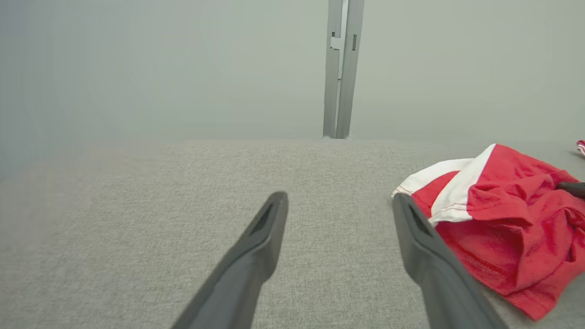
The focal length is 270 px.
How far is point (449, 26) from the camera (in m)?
0.65
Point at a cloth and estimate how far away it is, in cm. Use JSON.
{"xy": [527, 234], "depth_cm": 19.1}
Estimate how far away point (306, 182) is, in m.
0.31
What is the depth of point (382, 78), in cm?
70.1
